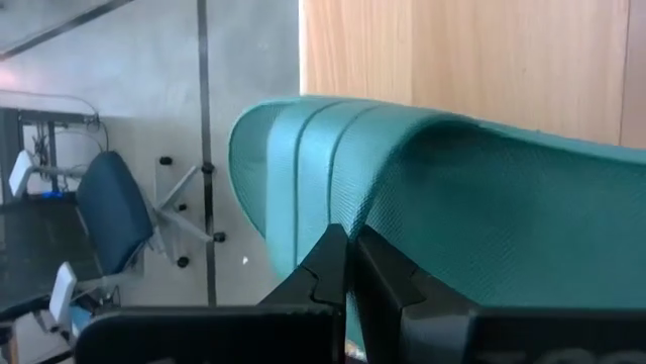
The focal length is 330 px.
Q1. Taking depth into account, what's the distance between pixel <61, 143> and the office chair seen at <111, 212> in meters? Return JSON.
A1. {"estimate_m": 1.59}

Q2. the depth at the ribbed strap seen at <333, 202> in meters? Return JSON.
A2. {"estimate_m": 0.10}

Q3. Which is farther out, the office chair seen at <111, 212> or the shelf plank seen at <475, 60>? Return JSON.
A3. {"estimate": "office chair"}

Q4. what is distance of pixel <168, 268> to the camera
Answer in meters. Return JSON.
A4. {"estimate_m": 2.14}

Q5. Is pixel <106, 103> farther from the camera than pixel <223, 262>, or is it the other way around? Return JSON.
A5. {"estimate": "pixel <106, 103>"}

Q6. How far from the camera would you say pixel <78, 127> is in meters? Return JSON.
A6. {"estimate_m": 2.52}

